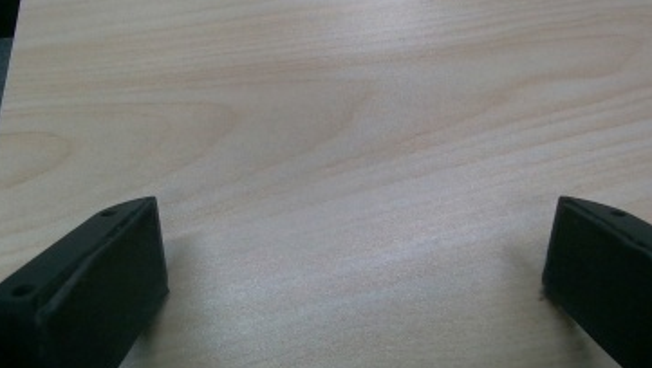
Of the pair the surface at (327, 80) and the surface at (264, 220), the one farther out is the surface at (327, 80).
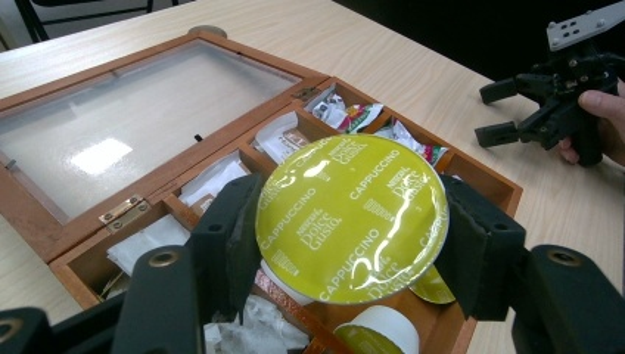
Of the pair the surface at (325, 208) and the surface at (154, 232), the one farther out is the surface at (154, 232).
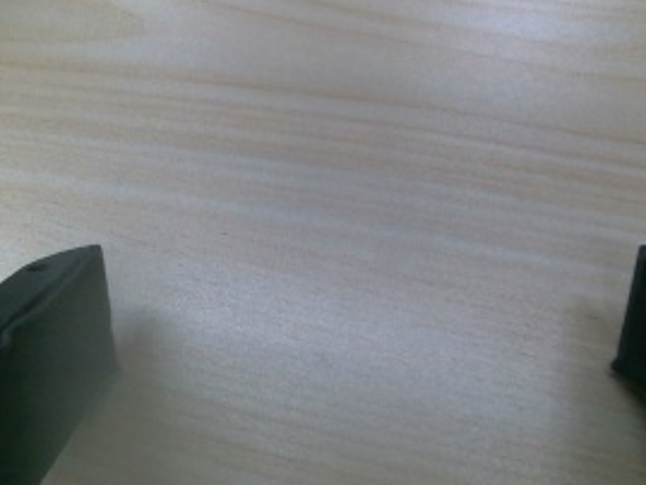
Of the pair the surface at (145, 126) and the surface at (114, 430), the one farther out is the surface at (145, 126).
